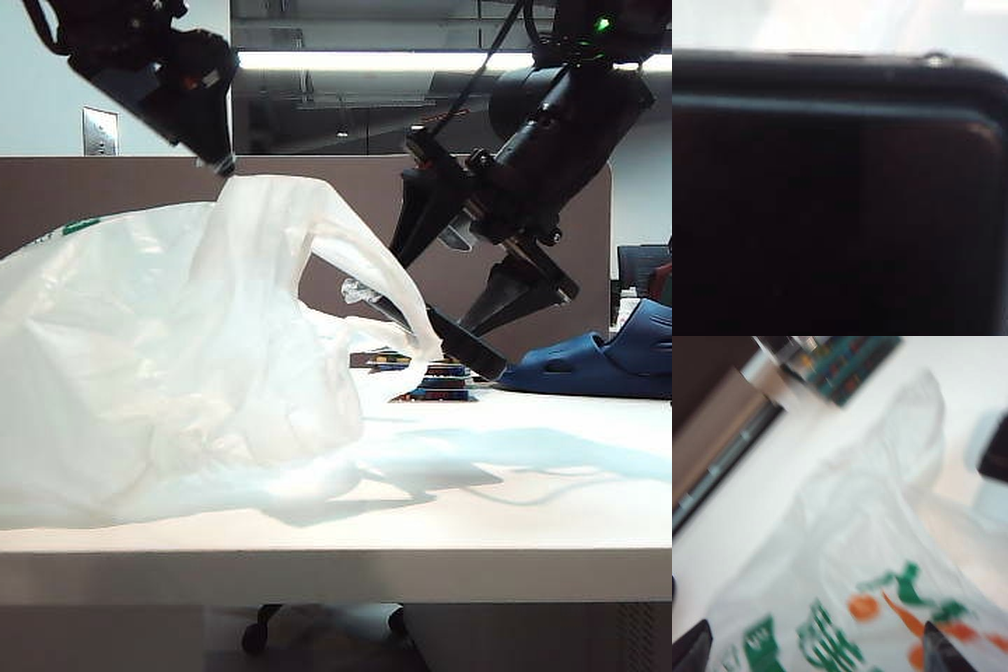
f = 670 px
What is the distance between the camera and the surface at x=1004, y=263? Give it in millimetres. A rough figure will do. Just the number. 74
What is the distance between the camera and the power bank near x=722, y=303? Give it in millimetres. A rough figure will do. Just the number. 76
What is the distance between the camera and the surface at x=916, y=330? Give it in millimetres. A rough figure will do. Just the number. 76
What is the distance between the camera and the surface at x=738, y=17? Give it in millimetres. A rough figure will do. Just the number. 211
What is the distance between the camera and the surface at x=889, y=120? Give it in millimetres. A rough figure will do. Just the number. 70
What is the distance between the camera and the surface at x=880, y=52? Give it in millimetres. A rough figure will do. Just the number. 194
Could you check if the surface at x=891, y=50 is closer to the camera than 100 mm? no
